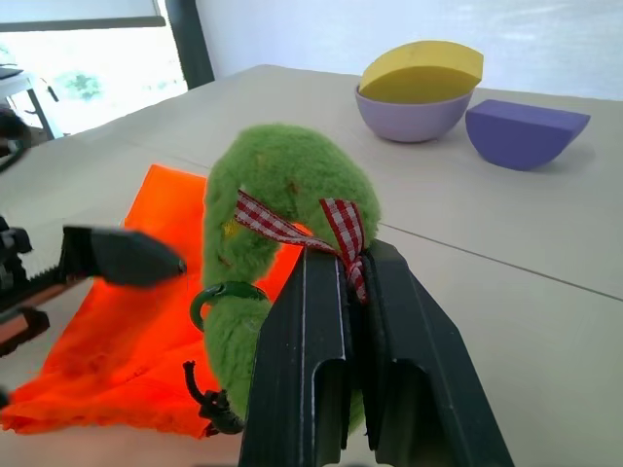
Q1. I want to know how far point <282, 136> is from the camera. Report lengths in millimetres. Format: JSON
A1. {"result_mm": 98}

Q2. Between point <282, 136> and point <237, 166>, how far is it (millimetres)? Format: JSON
A2. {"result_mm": 15}

Q3. Depth reading at point <428, 304> (millimetres)? Format: JSON
A3. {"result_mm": 68}

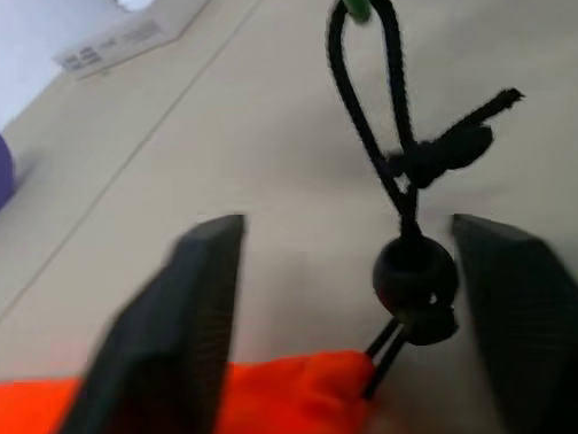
Q4. I want to know how far point <323, 304> is from the camera. Report lengths in millimetres. Format: JSON
A4. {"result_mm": 115}

Q5. Between point <323, 304> and point <338, 418>, how far is it (millimetres)? Format: JSON
A5. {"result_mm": 34}

Q6. Depth reading at point <17, 317> (millimetres)? Format: JSON
A6. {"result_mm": 220}

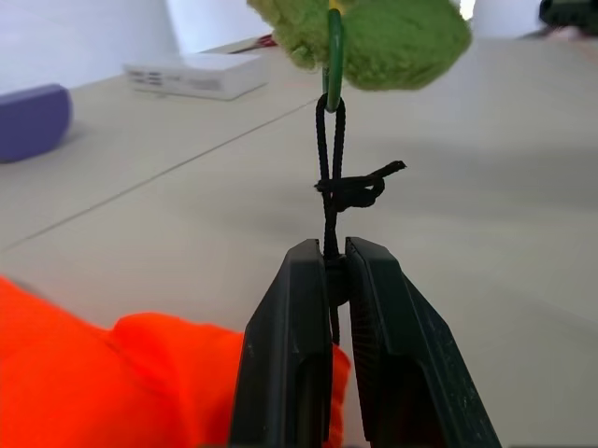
Q7. I want to know how far point <252, 331> is from the camera. Report lengths in millimetres. Format: JSON
A7. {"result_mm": 67}

Q8. Between point <179, 94> and point <46, 237>, how far is it (millimetres)? Format: JSON
A8. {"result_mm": 280}

Q9. Depth reading at point <411, 314> (millimetres)? Format: JSON
A9. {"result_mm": 67}

